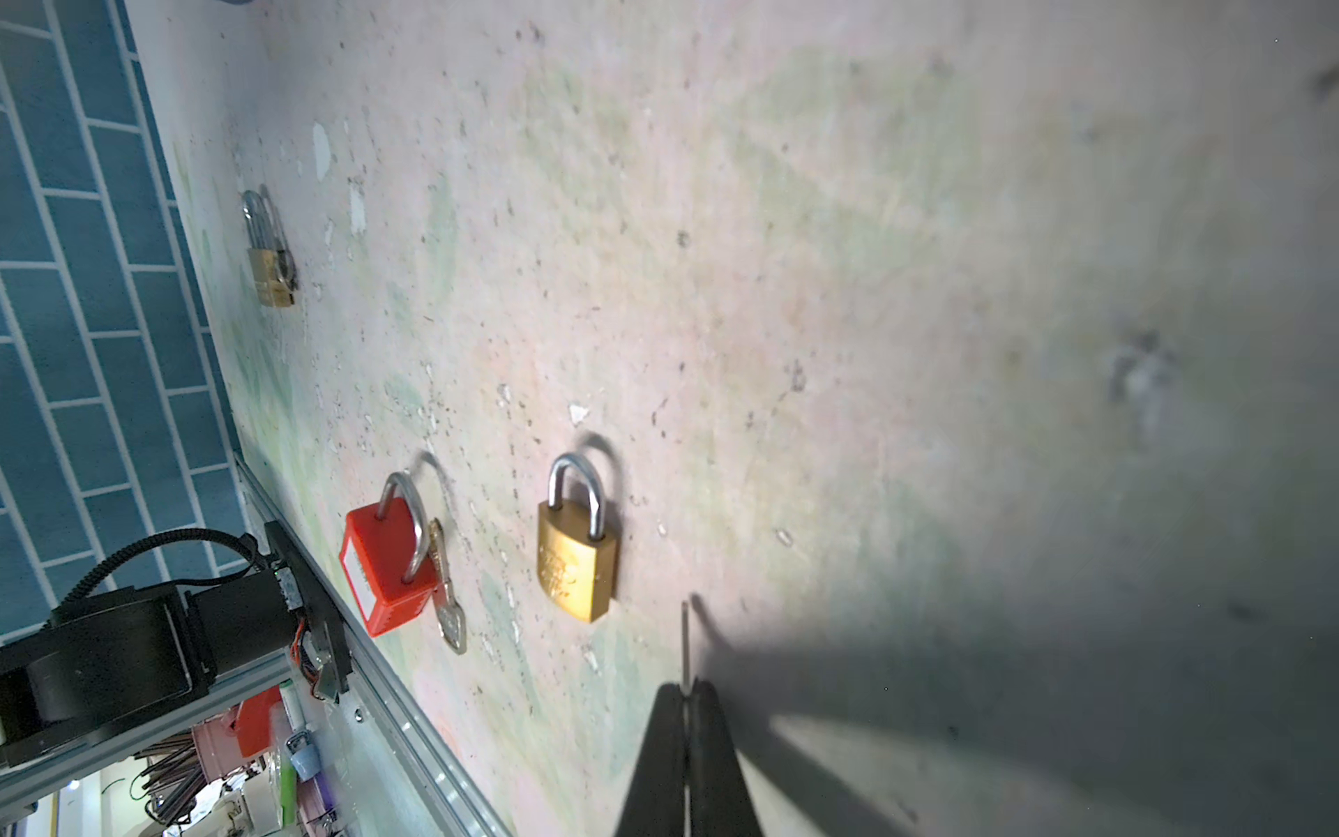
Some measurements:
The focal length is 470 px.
A time-of-flight sensor at the camera times light round trips. Which gives the shorter round trip: the red padlock near (383, 553) or the brass padlock near (579, 545)? -> The brass padlock
Under the convention that brightness falls off with distance from the lens in a depth image, which object shows up more brightly, the brass padlock near (579, 545) or the red padlock near (383, 553)? -> The brass padlock
